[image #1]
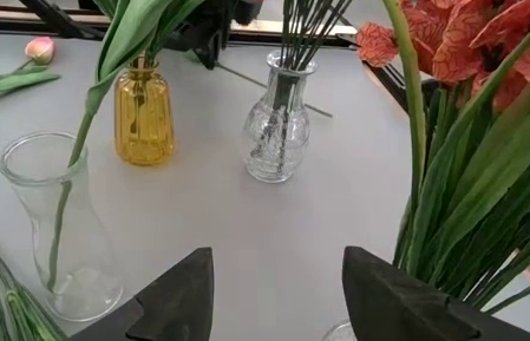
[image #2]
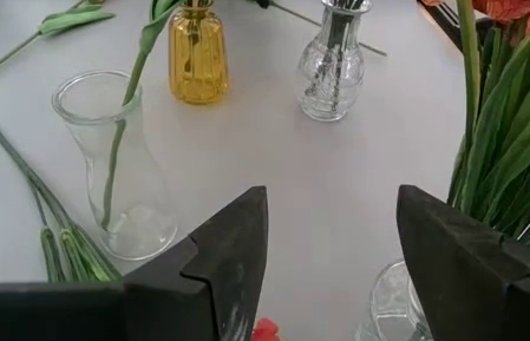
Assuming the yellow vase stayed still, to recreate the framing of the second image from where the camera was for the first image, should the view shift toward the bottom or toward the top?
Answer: toward the bottom
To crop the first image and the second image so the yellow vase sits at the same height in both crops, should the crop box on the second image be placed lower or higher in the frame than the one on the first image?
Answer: higher
